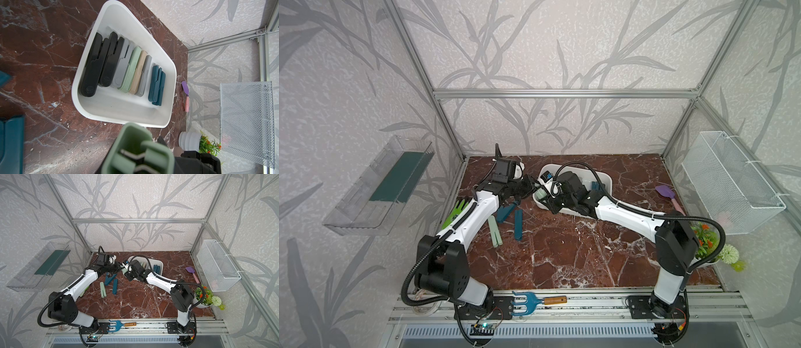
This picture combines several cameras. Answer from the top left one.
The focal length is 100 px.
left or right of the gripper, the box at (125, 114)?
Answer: left
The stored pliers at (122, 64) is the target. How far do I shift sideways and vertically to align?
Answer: 4.6 cm to the left and 1.5 cm up
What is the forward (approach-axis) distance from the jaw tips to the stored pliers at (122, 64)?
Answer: 21.0 cm
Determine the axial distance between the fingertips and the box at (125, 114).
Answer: 18.4 cm
